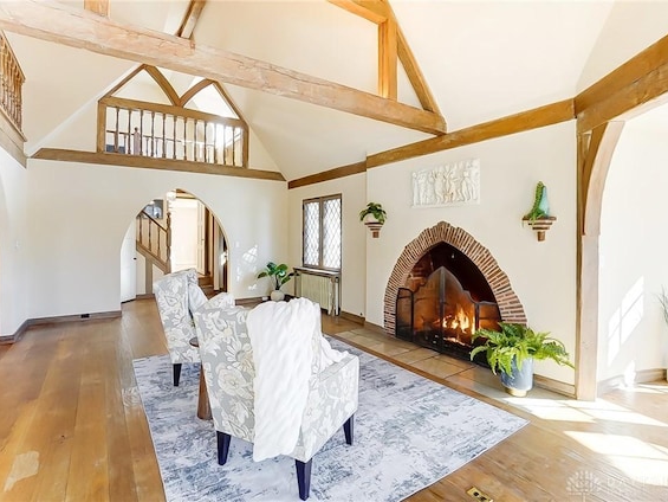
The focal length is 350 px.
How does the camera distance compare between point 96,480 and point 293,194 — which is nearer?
point 96,480

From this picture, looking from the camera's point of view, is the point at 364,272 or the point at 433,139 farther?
the point at 364,272

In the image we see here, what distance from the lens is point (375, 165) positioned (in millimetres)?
5428

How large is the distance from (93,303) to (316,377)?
5.70m

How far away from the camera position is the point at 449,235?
4.32 meters

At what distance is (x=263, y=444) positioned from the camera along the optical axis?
180 cm

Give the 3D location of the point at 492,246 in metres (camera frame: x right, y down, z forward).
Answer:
(1.74, -0.05, 3.89)

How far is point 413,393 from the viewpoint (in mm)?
3316

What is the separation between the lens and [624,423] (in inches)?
113

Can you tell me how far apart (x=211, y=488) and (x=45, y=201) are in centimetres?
577

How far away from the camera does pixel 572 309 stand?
3.27 metres

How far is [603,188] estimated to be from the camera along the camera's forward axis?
314 cm

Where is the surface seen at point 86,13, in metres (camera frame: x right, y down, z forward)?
(-1.59, -1.52, 2.15)

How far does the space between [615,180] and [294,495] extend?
151 inches

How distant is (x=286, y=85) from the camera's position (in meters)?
3.06

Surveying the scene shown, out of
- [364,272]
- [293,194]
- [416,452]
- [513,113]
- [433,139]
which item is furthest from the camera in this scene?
[293,194]

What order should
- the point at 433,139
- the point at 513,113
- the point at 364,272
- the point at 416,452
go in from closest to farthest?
the point at 416,452
the point at 513,113
the point at 433,139
the point at 364,272

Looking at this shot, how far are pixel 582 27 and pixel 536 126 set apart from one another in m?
0.85

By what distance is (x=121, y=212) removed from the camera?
6.07 metres

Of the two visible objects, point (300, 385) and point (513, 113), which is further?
point (513, 113)

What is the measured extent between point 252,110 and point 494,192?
4.91 m

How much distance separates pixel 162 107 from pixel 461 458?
23.5ft

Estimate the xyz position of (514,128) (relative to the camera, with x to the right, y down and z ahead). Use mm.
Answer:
(1865, -1268, 3664)
